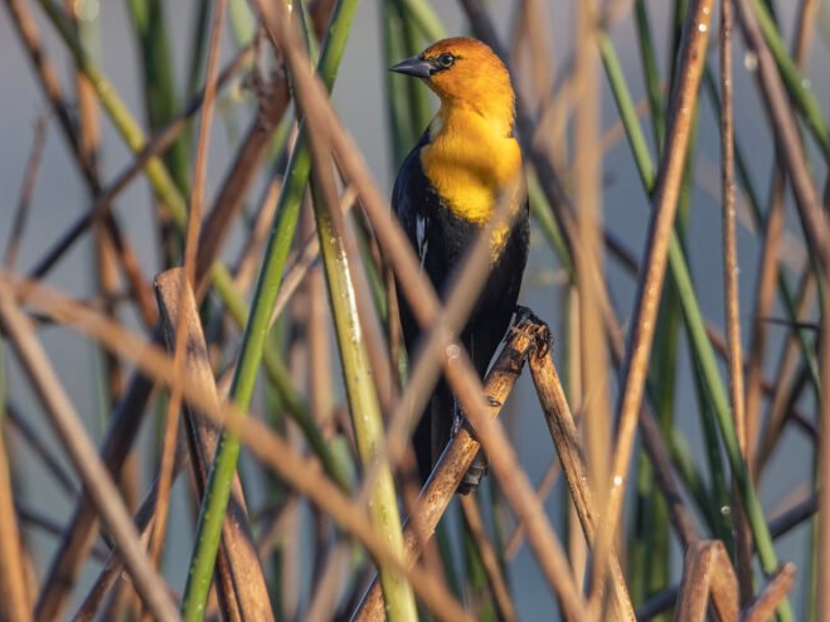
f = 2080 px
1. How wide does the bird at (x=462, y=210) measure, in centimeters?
Around 6.6 centimeters.
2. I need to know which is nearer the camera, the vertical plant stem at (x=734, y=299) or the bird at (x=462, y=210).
The vertical plant stem.
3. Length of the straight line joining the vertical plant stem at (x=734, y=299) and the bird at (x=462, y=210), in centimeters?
Around 21.4 centimeters.
